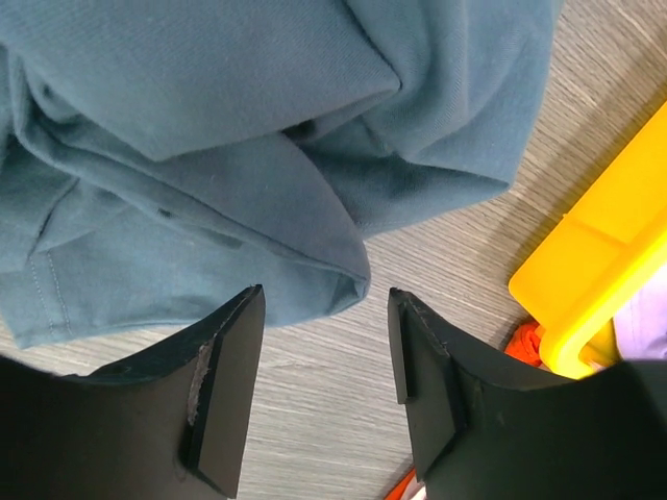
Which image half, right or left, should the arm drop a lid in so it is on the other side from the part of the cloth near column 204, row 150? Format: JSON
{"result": "right"}
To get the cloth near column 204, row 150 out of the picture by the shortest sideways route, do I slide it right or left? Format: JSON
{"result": "left"}
